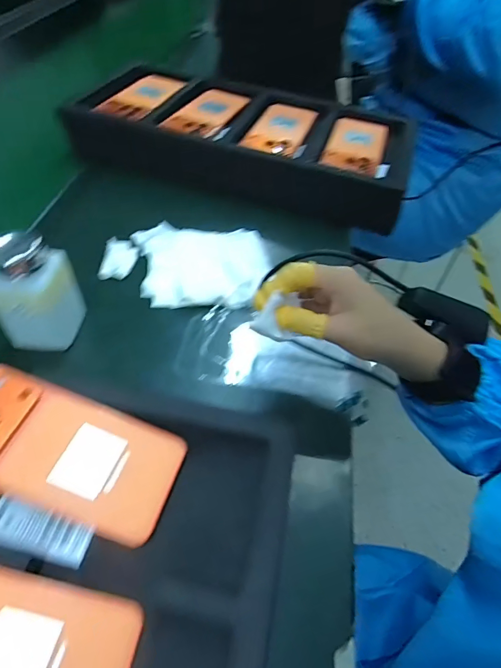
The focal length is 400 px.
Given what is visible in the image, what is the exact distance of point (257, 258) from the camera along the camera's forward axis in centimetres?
45.6

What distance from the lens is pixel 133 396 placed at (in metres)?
0.34

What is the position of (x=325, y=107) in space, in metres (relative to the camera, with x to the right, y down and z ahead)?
(0.121, -0.368, 0.643)

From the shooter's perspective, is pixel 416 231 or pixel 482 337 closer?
pixel 482 337

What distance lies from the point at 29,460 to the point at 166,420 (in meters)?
0.10

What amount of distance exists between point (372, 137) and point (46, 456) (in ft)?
1.89

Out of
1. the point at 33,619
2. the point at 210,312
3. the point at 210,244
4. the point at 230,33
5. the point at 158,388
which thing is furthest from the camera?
the point at 230,33

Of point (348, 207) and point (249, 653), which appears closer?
point (249, 653)

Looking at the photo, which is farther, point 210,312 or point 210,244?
point 210,244

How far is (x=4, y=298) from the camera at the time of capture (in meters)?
0.32

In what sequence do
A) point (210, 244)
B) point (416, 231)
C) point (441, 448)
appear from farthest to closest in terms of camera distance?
point (416, 231), point (210, 244), point (441, 448)

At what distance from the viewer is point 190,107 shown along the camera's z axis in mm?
597

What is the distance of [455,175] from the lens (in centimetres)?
81.5

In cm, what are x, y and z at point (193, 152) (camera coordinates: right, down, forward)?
(-7.4, -23.9, 52.1)

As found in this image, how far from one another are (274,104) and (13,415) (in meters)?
0.59

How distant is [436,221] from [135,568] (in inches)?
33.01

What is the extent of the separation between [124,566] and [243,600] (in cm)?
8.0

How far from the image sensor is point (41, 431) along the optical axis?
0.925 ft

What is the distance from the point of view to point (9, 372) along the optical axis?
0.30m

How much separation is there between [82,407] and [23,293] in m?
0.10

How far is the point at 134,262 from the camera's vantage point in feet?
1.48

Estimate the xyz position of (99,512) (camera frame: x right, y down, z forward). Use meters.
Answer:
(-0.102, 0.121, 0.267)

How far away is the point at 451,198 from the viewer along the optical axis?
830 mm
